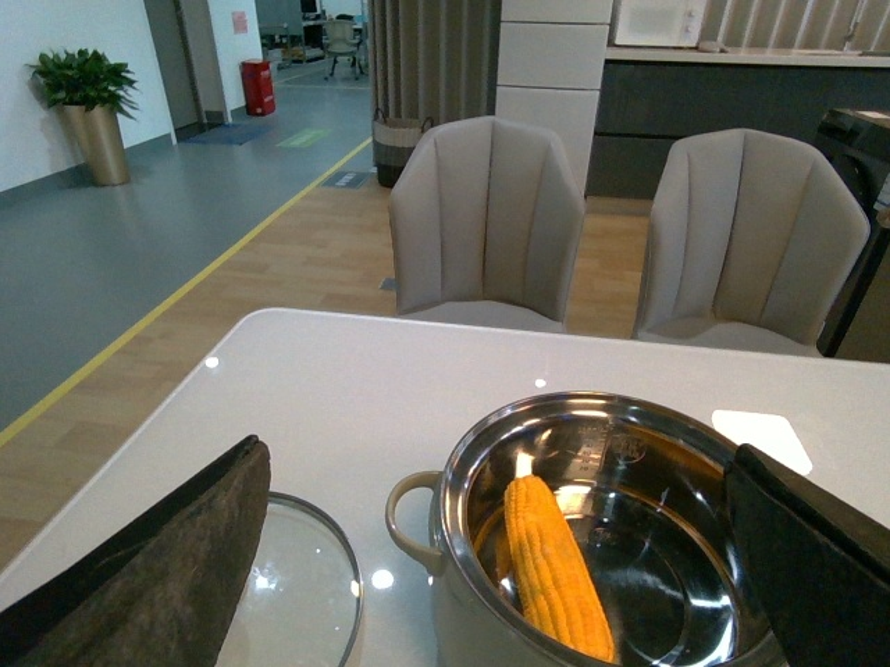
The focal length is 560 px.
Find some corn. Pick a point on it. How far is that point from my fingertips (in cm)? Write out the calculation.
Where the fingertips would meet: at (492, 459), depth ≈ 10.2 cm
Corn: at (558, 594), depth ≈ 35.3 cm
Ahead = object depth − fingertip depth = 35.3 − 10.2 = 25.1 cm
Right of the fingertips ≈ 6.4 cm
Down from the fingertips ≈ 14.0 cm
Total distance = √(ahead² + right² + down²) = √(25.1² + 6.4² + 14.0²) = 29.4 cm
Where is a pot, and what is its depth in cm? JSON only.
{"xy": [632, 468], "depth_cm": 44.7}
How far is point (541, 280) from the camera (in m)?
1.420
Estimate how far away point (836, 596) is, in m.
0.075
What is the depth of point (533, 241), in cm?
140.4
